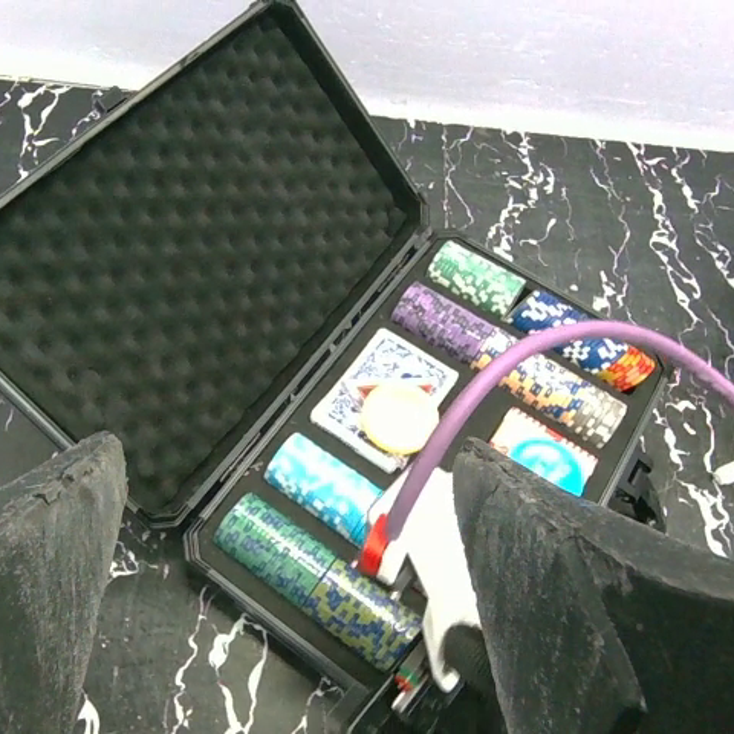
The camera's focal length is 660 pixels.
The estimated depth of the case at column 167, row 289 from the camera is 434 mm.
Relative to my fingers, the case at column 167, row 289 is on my left.
